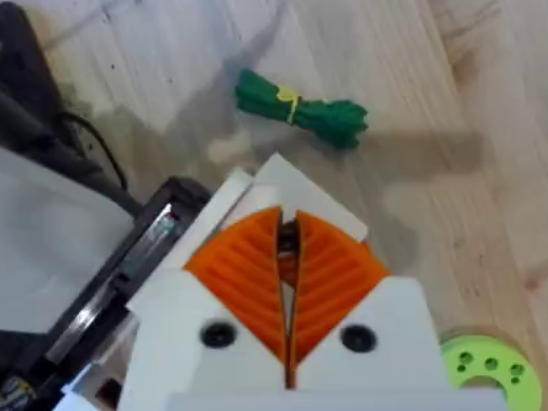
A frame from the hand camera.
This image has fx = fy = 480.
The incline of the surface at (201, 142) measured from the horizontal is 0 degrees.
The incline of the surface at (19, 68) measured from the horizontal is 8 degrees.
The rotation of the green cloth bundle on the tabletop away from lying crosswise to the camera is 21 degrees.
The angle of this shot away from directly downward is 9 degrees.
